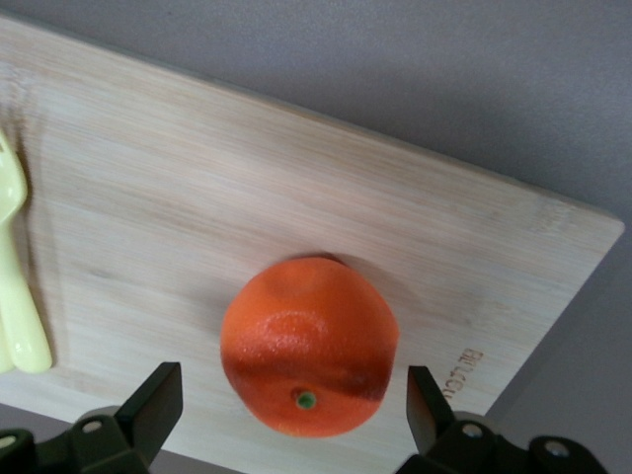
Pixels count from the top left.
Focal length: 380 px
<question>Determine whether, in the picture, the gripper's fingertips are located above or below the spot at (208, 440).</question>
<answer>above</answer>
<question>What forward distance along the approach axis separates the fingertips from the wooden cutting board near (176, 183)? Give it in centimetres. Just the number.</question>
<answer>1.3</answer>
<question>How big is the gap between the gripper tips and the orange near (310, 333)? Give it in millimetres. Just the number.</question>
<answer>40</answer>
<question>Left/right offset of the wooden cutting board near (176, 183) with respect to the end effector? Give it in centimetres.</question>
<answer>left: 5.3</answer>
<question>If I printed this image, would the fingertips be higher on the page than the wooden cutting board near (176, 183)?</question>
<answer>no</answer>
